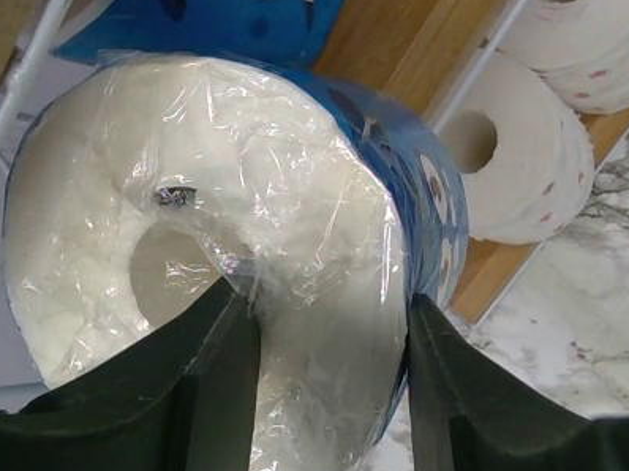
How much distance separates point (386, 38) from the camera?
0.842 feet

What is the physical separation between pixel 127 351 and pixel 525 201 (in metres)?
0.289

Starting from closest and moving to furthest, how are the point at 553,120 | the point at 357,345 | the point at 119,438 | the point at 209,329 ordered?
1. the point at 119,438
2. the point at 209,329
3. the point at 357,345
4. the point at 553,120

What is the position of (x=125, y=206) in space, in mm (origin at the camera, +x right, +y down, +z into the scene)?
(-39, -6, 132)

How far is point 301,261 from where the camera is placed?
0.128 metres

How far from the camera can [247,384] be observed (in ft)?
0.350

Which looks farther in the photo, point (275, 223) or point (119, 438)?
point (275, 223)

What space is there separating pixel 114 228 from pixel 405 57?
15.9cm

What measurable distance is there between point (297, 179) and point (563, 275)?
1.240 ft

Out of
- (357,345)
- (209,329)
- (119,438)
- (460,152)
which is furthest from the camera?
(460,152)

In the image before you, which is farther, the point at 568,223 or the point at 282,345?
the point at 568,223

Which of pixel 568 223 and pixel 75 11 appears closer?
pixel 75 11

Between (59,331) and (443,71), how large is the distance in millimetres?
170

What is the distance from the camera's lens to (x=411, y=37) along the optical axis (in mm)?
250

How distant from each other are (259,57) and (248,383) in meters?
0.175

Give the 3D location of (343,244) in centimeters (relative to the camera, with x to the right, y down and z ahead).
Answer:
(0.6, 0.2, 12.5)

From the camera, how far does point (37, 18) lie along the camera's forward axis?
0.123m

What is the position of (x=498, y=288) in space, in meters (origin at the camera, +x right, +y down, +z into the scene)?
(0.142, 0.041, 0.467)

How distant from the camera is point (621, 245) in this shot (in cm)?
42.6

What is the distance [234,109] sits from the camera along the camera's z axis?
0.123m

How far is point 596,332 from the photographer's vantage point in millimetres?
432

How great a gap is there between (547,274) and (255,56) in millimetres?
303

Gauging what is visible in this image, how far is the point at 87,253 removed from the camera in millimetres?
137
